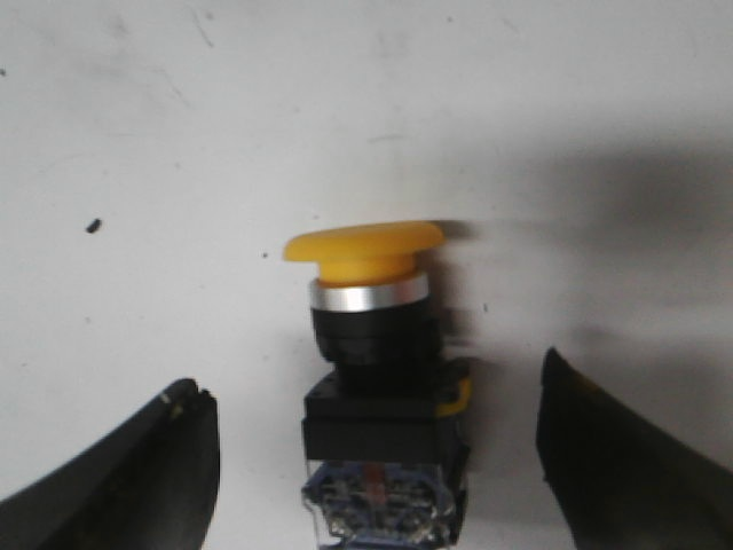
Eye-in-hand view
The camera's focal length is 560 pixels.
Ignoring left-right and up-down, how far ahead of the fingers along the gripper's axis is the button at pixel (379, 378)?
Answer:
around 0.016 m
